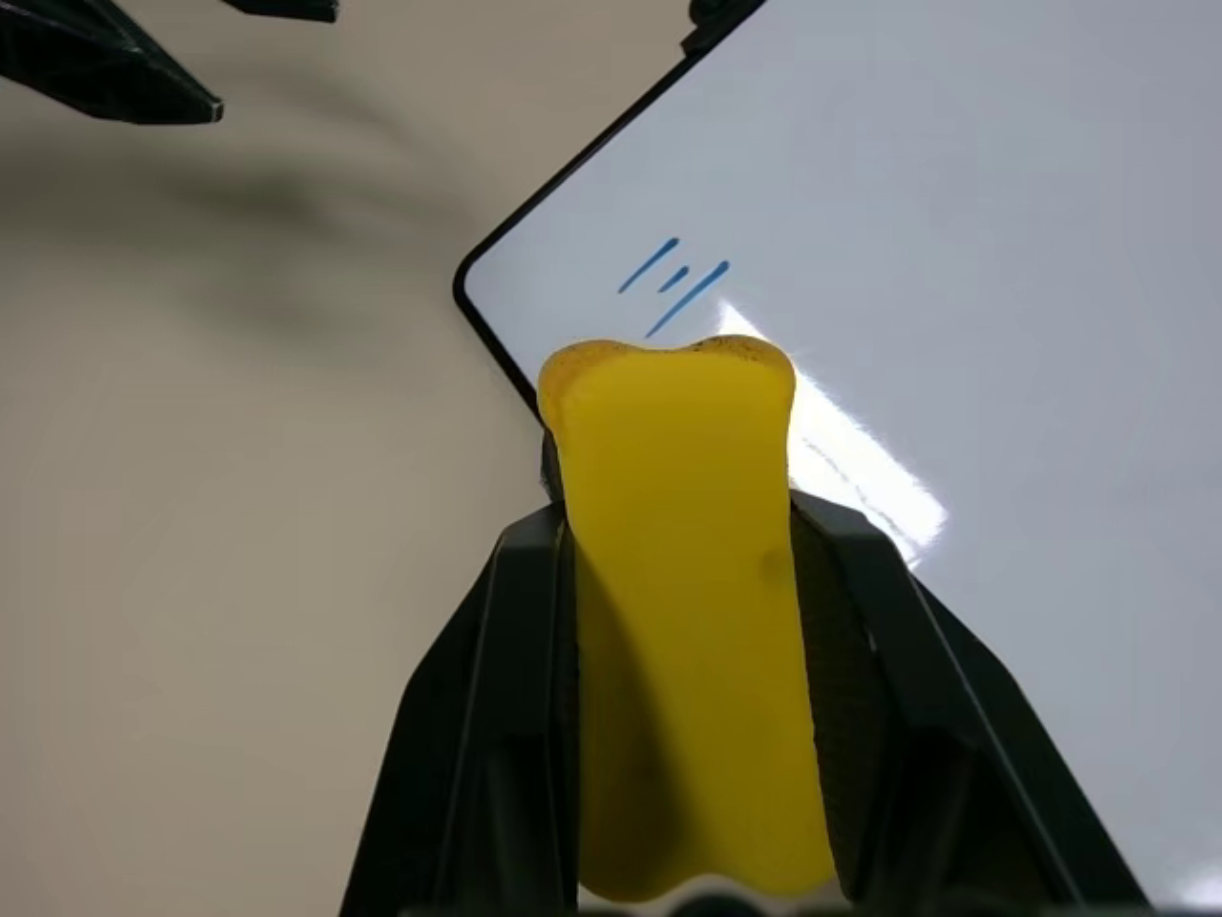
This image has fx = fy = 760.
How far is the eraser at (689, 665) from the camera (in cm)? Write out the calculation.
True size ≈ 5.9 cm
Edges: (663, 349), (707, 873)
Apparent size = sqrt((707 - 663)^2 + (873 - 349)^2) = 526 px
Distance = focal length * true size / apparent size = 760 * 5.9 / 526 = 8.5 cm
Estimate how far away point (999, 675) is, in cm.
6.6
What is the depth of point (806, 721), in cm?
8.7
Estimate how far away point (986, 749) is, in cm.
6.1
